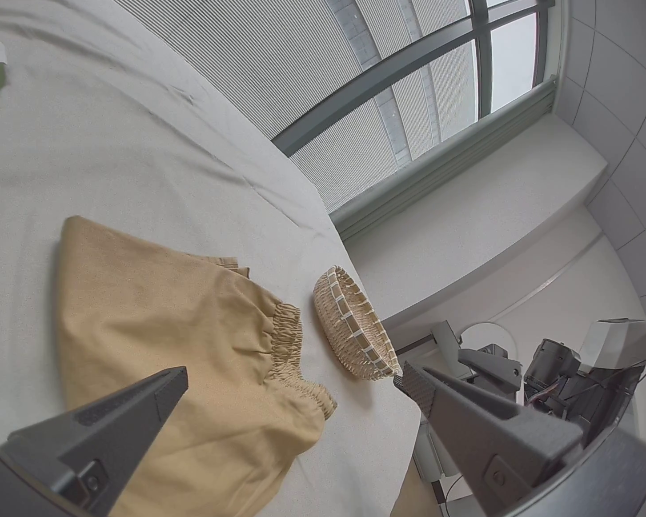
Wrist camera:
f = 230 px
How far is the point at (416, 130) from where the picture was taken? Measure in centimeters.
about 151.3 centimeters
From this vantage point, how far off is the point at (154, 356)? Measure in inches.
about 4.9 inches
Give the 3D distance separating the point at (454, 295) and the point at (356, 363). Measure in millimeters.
about 2255 millimeters
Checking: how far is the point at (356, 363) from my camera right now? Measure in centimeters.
about 38.8 centimeters
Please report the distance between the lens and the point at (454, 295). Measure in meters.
about 2.224 meters
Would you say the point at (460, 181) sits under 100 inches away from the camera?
yes
